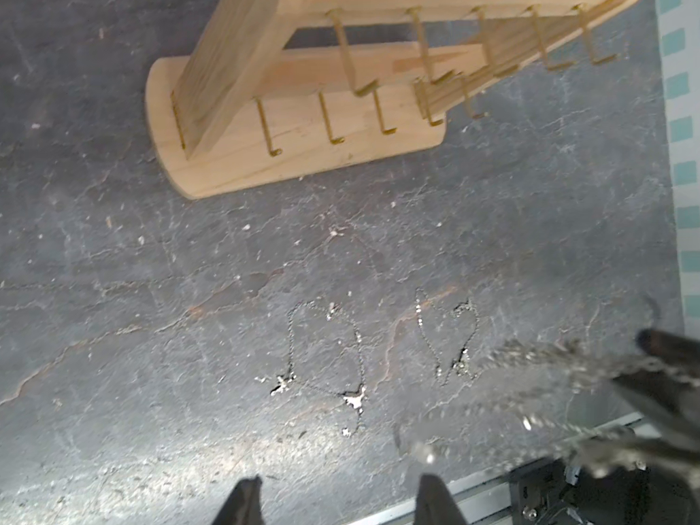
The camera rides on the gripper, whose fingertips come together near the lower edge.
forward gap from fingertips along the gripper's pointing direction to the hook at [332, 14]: 12.8 centimeters
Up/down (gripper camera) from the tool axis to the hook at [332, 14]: up
